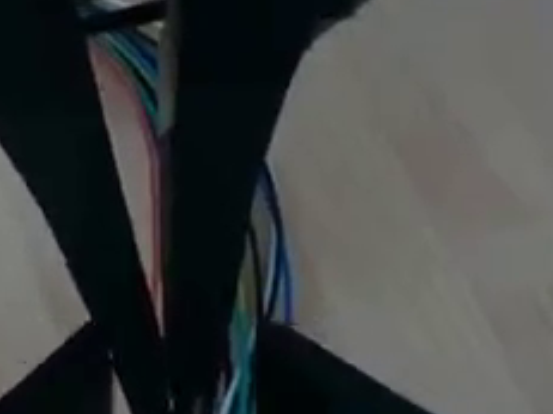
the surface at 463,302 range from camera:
27 centimetres
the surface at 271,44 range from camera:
12 centimetres
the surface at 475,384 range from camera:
27 centimetres
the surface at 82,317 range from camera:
26 centimetres
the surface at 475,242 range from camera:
28 centimetres
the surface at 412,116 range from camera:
29 centimetres
